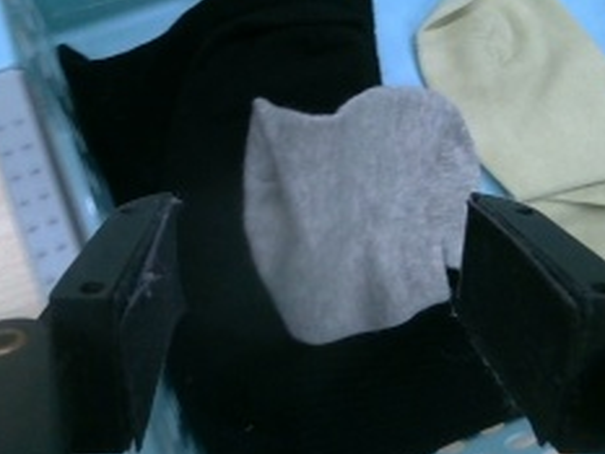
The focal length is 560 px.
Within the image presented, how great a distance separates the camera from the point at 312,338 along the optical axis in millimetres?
198

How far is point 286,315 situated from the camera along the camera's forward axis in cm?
19.4

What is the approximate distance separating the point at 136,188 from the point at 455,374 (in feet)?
0.419

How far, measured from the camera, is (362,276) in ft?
0.655

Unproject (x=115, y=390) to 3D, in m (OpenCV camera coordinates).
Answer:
(-0.024, 0.021, 0.072)

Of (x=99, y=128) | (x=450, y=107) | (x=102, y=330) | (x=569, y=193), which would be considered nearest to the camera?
(x=102, y=330)

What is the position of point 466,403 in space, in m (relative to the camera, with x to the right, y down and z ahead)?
(0.054, 0.059, 0.195)

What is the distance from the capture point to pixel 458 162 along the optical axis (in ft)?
0.726

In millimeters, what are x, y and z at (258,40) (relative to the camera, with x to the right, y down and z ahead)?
(-16, -69, 202)

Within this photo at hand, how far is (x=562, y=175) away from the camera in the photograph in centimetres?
24.0

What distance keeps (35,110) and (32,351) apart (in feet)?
0.259

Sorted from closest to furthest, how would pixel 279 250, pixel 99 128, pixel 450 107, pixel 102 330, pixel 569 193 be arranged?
pixel 102 330 → pixel 99 128 → pixel 279 250 → pixel 450 107 → pixel 569 193

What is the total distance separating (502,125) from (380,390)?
0.405ft

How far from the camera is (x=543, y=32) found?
0.255 m

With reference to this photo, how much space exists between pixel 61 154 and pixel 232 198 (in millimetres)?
73

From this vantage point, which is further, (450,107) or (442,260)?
(450,107)

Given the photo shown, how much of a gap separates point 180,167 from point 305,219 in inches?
1.82

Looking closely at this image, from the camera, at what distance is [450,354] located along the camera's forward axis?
8.11 inches

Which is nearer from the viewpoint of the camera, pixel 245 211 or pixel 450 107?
pixel 245 211

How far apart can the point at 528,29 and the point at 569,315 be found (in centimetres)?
21.6

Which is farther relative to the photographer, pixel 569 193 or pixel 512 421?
pixel 569 193

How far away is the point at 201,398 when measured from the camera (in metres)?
0.182

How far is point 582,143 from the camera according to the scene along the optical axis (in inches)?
9.62
